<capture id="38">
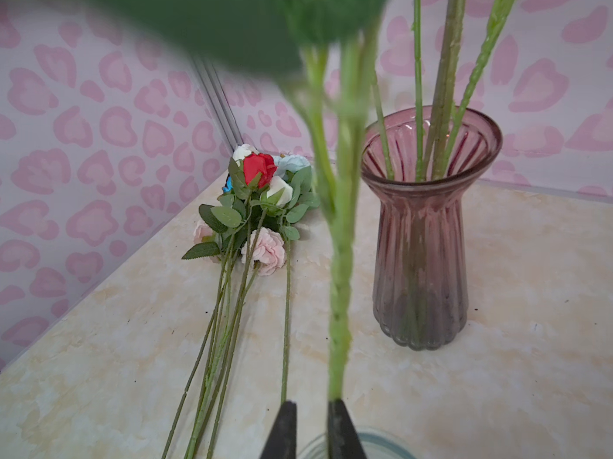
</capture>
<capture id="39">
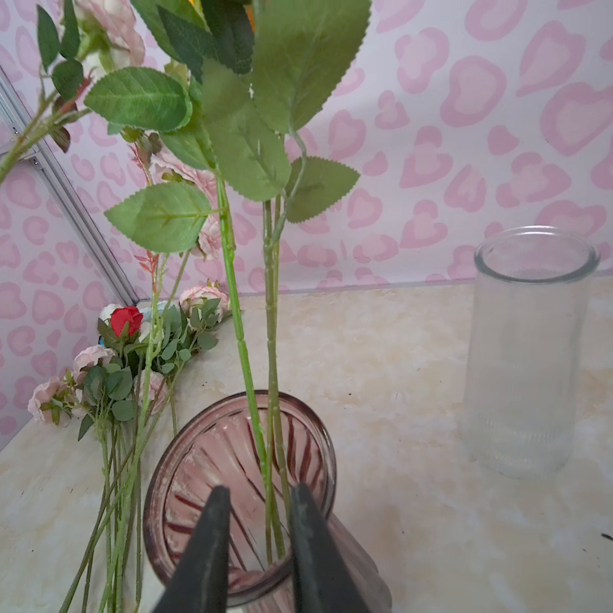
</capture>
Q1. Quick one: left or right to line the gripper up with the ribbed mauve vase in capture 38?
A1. Right.

